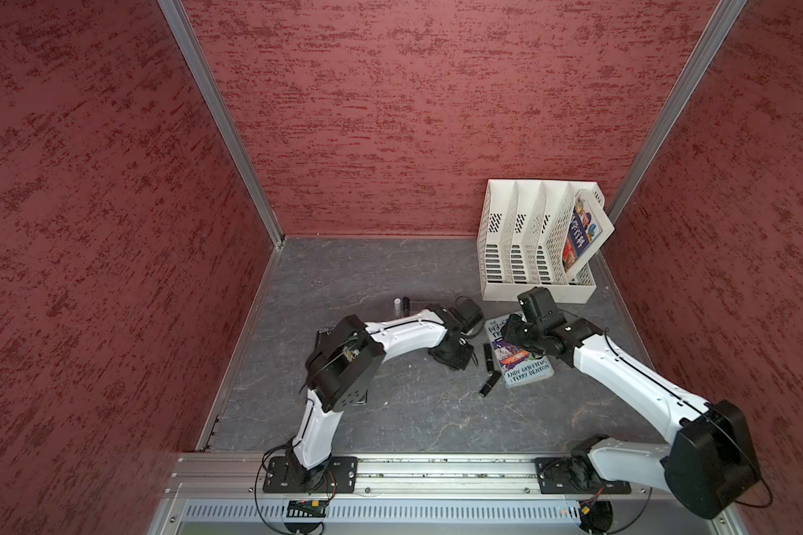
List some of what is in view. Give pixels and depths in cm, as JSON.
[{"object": "black lipstick", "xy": [484, 390], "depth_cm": 87.2}, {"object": "aluminium base rail", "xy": [451, 478], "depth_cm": 75.8}, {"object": "white file organizer rack", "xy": [520, 236], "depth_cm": 119.0}, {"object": "colourful book in rack", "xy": [586, 227], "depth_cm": 97.0}]
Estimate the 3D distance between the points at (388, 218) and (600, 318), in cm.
77.1
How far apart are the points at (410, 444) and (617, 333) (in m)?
0.69
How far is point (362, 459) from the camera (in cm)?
78.8
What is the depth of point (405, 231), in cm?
126.2
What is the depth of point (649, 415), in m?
0.48
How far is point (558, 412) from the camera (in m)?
0.85
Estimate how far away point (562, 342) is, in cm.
59.3
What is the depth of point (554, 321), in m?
0.65
